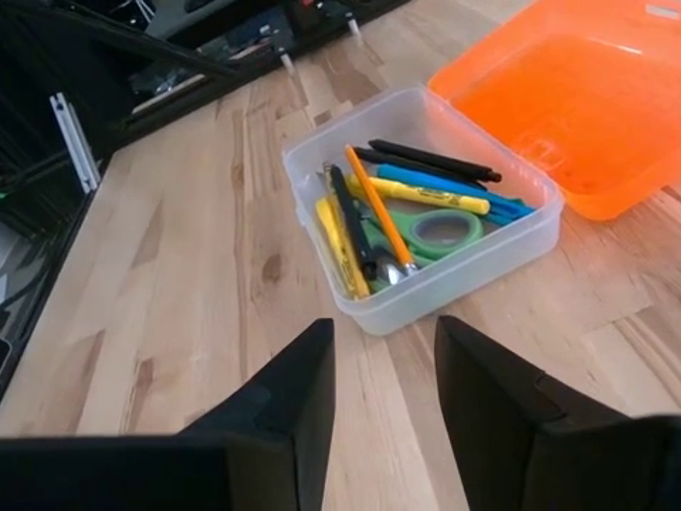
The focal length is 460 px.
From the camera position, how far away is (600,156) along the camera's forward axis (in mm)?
284

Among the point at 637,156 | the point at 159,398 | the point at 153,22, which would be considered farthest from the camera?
the point at 153,22

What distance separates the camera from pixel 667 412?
0.588 feet

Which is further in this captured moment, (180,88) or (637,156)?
(180,88)

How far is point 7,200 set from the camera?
75.4 centimetres

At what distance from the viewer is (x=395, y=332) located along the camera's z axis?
0.260 m

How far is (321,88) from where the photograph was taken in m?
0.560

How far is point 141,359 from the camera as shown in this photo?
0.336 meters

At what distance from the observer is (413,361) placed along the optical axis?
0.242m

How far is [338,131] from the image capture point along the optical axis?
0.401 m

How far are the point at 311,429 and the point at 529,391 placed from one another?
33mm

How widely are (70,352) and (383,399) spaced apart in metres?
0.287

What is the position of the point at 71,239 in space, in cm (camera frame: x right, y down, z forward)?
(-32.2, -2.0, 54.4)

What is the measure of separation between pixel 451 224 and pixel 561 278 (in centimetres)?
7.4

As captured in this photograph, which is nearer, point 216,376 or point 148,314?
point 216,376

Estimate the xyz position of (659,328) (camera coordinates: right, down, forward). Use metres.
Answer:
(0.143, 0.033, 0.203)

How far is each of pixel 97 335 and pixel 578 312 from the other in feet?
1.180

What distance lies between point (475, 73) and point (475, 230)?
19.6cm

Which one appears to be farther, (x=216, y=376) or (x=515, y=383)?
(x=216, y=376)

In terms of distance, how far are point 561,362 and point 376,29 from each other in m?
0.560

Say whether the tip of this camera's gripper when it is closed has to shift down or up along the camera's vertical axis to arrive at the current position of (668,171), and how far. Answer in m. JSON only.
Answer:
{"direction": "up", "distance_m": 0.062}

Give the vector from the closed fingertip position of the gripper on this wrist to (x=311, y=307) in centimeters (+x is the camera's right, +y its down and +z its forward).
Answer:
(-3.0, 1.6, 19.2)

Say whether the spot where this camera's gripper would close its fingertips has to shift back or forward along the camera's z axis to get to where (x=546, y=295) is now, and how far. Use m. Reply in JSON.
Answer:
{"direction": "forward", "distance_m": 0.128}

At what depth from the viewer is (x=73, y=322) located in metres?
0.409

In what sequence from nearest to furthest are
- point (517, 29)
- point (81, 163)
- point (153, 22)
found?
point (517, 29) < point (81, 163) < point (153, 22)

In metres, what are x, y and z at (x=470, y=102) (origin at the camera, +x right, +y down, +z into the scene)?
(0.111, -0.130, 0.390)

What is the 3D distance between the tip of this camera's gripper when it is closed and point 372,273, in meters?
0.167
